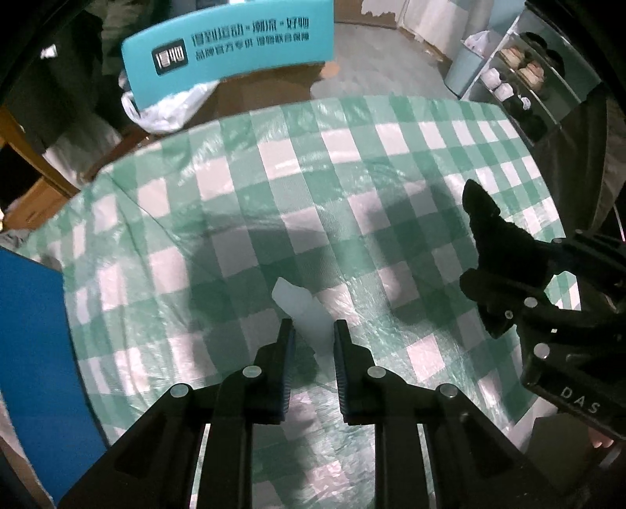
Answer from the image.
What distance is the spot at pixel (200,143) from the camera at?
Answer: 179 mm
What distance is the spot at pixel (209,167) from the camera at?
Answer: 183 mm
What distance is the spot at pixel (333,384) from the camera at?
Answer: 167 mm
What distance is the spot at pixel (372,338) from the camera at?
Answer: 180 mm
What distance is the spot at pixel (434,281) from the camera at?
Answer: 198 mm
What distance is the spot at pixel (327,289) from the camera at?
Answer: 185 mm
